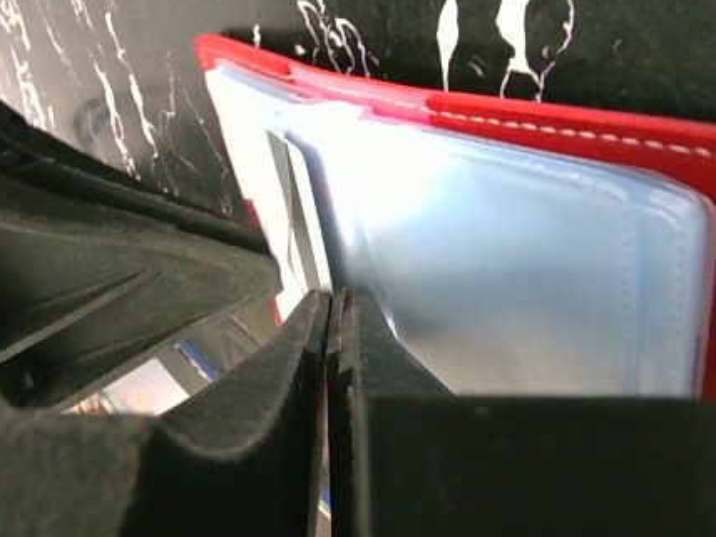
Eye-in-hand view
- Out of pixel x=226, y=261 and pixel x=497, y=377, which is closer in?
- pixel x=497, y=377
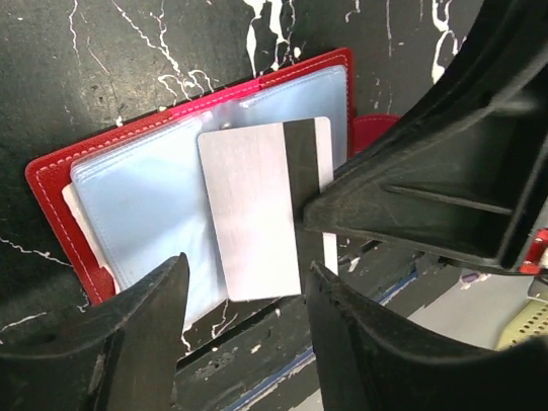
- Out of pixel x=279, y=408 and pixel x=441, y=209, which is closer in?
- pixel x=441, y=209
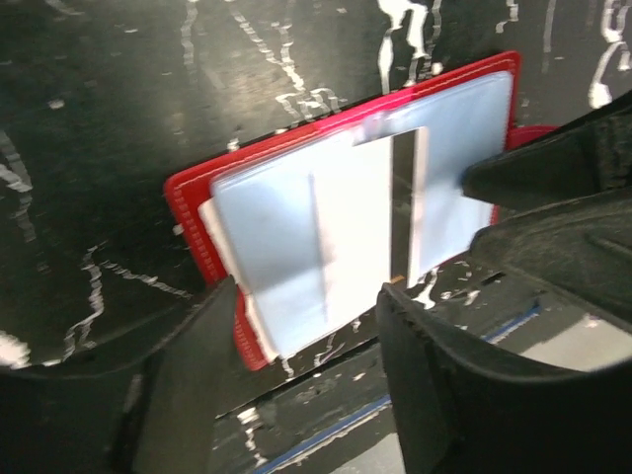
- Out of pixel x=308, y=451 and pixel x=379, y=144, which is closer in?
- pixel x=379, y=144
